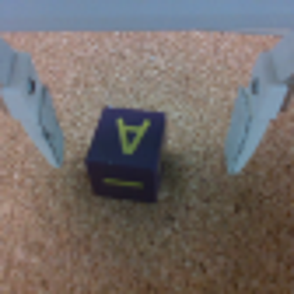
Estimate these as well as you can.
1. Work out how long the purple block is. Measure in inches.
Approximately 1.8 inches
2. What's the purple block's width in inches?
Approximately 1.3 inches
